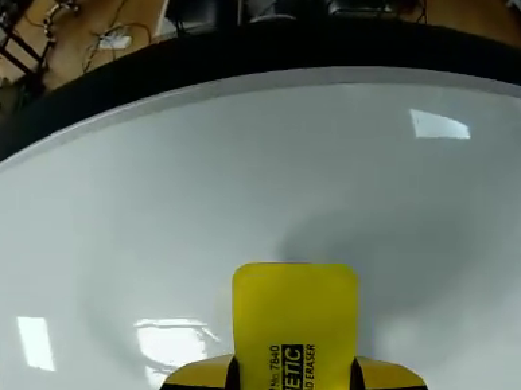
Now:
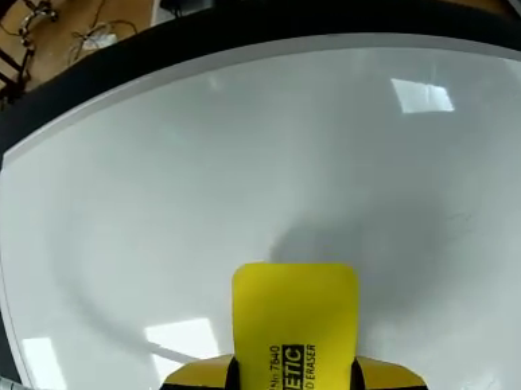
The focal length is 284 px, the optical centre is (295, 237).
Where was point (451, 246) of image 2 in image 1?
hidden
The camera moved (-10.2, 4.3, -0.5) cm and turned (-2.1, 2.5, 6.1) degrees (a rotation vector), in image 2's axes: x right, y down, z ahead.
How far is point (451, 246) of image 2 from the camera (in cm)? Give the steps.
In image 1: hidden, so can't triangulate
Estimated depth ≈ 16.6 cm
